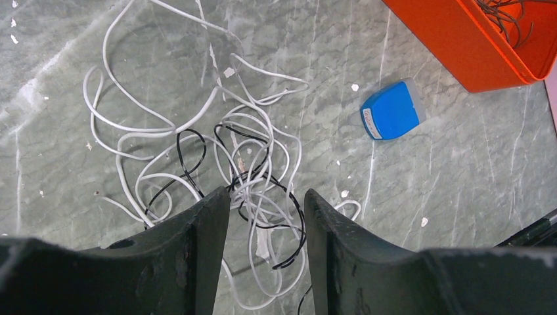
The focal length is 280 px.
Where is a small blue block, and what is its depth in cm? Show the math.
Pixel: (391, 111)
Opposite edges: (363, 123), (420, 101)
Span in the image = sqrt((420 - 363)^2 + (123 - 101)^2) = 61 px
True span: about 5.6 cm
Distance = focal length * true span / span in the image = 280 * 5.6 / 61 = 25.7 cm
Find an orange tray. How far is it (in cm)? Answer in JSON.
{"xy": [449, 23], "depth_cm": 24.2}
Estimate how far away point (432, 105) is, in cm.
28.8
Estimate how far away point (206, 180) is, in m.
0.207
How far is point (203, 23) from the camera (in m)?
0.188
